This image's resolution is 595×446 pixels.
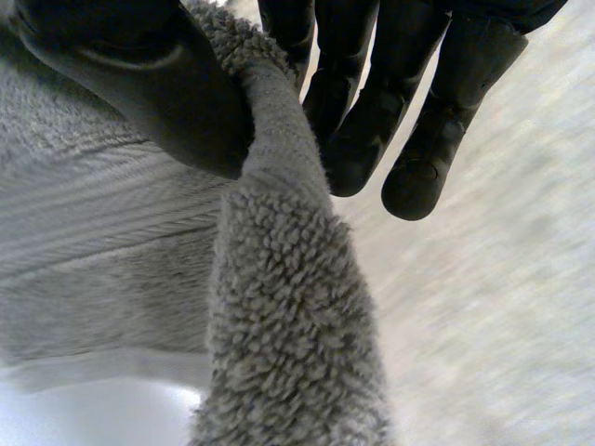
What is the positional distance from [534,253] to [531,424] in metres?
0.21

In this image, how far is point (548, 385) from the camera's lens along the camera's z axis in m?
0.43

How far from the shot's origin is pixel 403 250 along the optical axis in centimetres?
54.6

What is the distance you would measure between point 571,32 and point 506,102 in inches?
4.17

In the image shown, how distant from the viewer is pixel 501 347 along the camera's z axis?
46.4cm

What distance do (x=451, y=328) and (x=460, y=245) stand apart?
0.11 meters

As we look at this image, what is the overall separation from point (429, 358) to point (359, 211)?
0.781 ft

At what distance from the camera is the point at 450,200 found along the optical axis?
0.52m

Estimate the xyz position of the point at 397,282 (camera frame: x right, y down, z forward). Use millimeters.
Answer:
(153, 92, 544)

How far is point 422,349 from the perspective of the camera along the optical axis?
0.51 metres

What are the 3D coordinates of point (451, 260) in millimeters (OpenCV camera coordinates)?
(219, 57, 510)

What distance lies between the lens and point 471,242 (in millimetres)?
499

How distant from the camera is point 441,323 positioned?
0.50 metres

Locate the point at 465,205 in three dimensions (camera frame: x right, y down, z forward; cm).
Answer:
(23.9, -2.0, 51.0)

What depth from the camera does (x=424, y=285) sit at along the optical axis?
0.52 metres

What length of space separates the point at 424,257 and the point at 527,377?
0.19m

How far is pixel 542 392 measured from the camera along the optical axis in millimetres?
436
